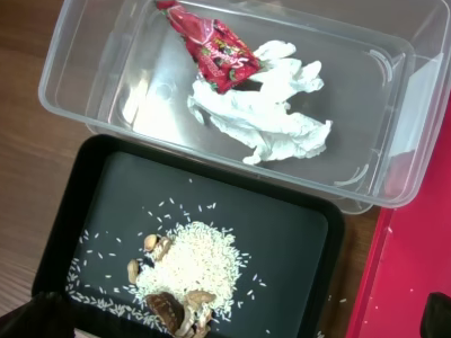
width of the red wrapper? 4.6 centimeters
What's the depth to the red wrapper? 36.4 centimeters
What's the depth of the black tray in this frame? 39.3 centimeters
